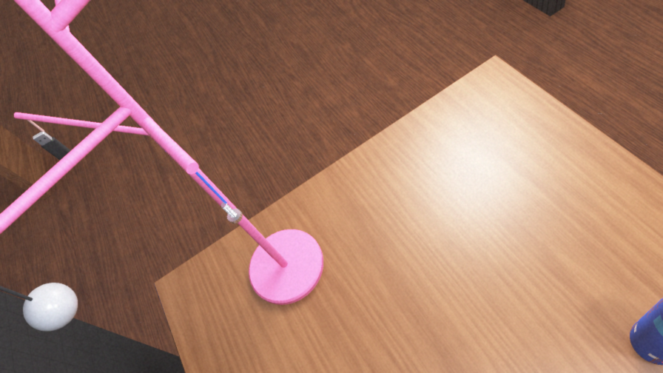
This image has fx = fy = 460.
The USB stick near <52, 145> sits 18.9 inches from the camera.
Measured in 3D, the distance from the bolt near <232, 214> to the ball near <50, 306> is 6.5 inches.
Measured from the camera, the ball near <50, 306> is 14.7 inches away.
